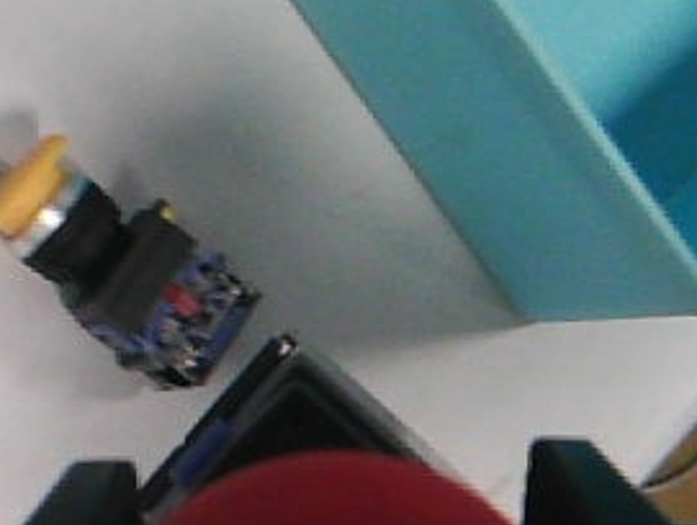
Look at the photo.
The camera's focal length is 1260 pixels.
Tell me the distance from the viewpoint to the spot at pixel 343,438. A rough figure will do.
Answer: 14 centimeters
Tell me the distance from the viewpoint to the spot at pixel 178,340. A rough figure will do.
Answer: 35 centimeters
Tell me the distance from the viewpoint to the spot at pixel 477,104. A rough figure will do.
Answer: 37 centimeters
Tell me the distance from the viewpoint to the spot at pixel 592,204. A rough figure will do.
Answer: 35 centimeters
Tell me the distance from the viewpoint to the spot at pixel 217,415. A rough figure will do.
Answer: 14 centimeters
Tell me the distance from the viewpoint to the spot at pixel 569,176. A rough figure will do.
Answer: 35 centimeters
